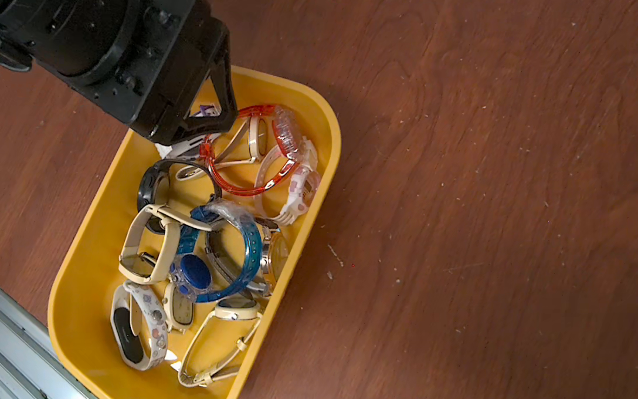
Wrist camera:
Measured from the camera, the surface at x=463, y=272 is 12.2in away.
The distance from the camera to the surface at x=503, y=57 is 14.0in.
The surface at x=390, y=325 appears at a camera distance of 11.9in.
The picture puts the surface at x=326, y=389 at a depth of 11.5in.
